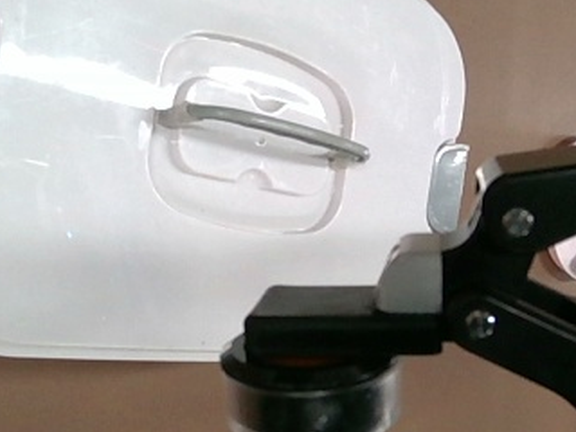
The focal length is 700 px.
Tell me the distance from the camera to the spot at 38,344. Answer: 0.315 meters
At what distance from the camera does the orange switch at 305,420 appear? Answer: 0.124 meters
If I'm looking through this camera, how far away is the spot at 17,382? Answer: 0.462 meters
